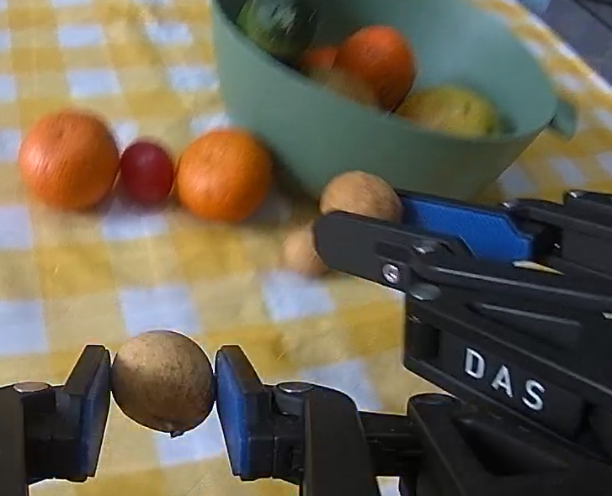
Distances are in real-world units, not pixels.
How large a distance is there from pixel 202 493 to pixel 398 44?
0.243 metres

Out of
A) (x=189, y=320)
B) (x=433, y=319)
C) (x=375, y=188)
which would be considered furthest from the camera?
(x=189, y=320)

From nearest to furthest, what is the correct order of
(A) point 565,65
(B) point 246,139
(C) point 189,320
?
(C) point 189,320 → (B) point 246,139 → (A) point 565,65

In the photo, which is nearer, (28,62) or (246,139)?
(246,139)

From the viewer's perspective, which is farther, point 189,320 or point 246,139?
point 246,139

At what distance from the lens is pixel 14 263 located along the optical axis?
0.246m

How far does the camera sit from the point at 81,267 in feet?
0.838

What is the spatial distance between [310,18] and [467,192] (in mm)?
121

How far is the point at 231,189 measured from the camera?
275 mm

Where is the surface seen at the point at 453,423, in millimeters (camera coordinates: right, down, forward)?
(25, 28, 97)

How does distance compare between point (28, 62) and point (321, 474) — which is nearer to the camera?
point (321, 474)

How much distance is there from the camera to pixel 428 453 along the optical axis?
92mm

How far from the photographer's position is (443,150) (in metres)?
0.261

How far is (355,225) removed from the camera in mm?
186

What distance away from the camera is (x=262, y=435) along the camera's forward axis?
102 mm

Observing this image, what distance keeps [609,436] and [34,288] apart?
218 mm

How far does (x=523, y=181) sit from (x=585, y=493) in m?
0.352

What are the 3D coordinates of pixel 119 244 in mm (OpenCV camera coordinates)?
(-82, -1, 271)

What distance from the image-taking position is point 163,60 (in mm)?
379

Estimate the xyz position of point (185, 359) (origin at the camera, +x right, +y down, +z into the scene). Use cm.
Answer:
(-2.6, 2.5, 13.7)

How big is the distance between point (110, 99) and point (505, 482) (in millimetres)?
318

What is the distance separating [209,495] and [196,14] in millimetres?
346

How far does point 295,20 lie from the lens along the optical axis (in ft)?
0.759
